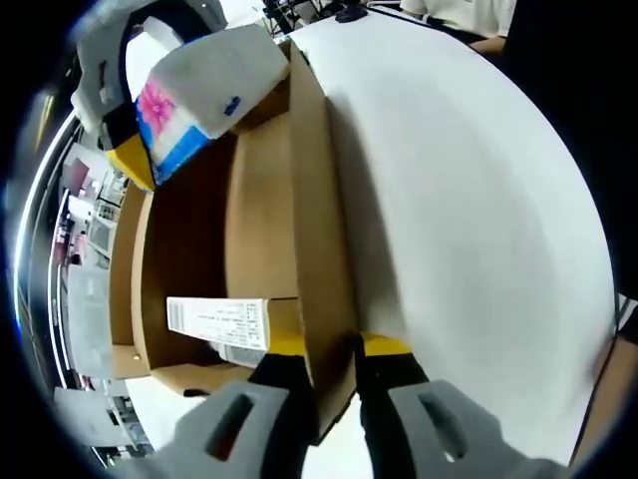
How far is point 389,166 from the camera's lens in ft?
0.551

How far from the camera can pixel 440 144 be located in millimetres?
156

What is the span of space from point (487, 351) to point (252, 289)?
0.205 m

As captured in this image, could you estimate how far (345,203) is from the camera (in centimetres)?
17.4

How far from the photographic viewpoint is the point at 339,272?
0.133m

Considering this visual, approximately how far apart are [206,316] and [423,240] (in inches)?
6.32

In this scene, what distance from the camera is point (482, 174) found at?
5.38 inches

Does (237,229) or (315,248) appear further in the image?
(237,229)

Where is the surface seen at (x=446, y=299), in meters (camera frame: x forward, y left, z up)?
(0.130, -0.081, -0.041)

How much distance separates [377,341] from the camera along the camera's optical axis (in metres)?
0.091

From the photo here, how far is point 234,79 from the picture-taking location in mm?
75

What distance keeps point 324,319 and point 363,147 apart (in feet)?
0.509

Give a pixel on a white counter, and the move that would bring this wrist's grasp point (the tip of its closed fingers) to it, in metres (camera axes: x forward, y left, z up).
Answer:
(478,231), offset (0.006, -0.113, 0.059)

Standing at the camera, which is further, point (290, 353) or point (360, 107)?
point (360, 107)

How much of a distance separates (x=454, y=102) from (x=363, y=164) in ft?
0.427

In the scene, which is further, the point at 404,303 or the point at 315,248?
the point at 404,303

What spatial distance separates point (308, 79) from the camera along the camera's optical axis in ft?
0.516

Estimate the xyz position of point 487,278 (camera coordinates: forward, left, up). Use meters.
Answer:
(0.121, -0.113, -0.026)

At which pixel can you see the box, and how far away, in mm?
[190,269], 173 mm
